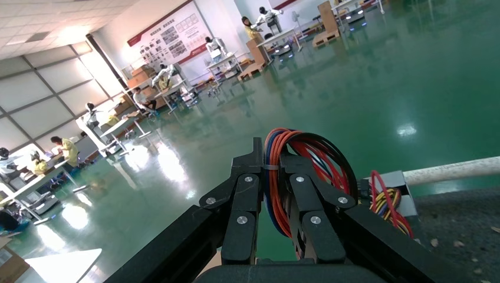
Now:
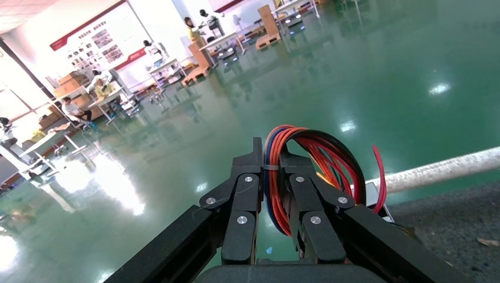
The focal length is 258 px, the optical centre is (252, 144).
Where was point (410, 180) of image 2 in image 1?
[436, 174]
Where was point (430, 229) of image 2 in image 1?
[451, 217]
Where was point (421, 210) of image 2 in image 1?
[446, 202]
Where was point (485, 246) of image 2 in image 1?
[496, 233]
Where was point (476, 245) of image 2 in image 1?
[488, 232]
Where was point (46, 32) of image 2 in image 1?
[125, 30]
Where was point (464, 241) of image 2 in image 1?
[480, 228]
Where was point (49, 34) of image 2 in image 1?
[127, 31]
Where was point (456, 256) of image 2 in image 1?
[468, 238]
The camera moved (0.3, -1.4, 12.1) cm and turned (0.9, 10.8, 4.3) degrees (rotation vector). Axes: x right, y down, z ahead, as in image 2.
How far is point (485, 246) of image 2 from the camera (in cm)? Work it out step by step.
Same point in image 1: (496, 233)
Lens distortion: small
Without the rotation = (496, 233) rotated by (-0.9, -10.8, -4.3) degrees = (423, 210)
Shift in x = 423 - 485 = -62 px
Pixels from centre = 423 - 252 = 171 px
Depth = (focal length * move right - pixels from centre * move ahead) / shift = (258 * 0.3 - 171 * 12.1) / (-62) = (77.4 - 2069.1) / (-62) = -1991.7 / (-62) = 32.1 cm
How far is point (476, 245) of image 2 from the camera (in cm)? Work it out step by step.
Same point in image 1: (488, 232)
Lens distortion: small
Without the rotation = (488, 232) rotated by (-0.9, -10.8, -4.3) degrees = (417, 210)
Shift in x = 417 - 476 = -59 px
Pixels from centre = 417 - 252 = 165 px
Depth = (focal length * move right - pixels from centre * move ahead) / shift = (258 * 0.3 - 165 * 12.1) / (-59) = (77.4 - 1996.5) / (-59) = -1919.1 / (-59) = 32.5 cm
